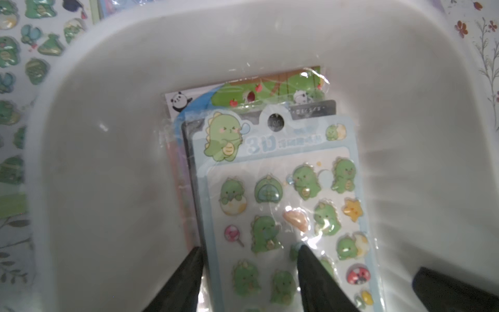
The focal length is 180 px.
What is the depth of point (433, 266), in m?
0.084
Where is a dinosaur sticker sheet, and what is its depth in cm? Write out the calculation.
Location: (280, 188)
Edge pixels: (200, 227), (363, 199)
Size in the image = sqrt((363 - 200)^2 + (227 - 199)^2) = 165 px
Physical size: about 8.3 cm
Distance = focal length * physical size / size in the image = 180 * 8.3 / 165 = 9.1 cm
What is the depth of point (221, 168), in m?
0.083
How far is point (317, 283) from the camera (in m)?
0.069
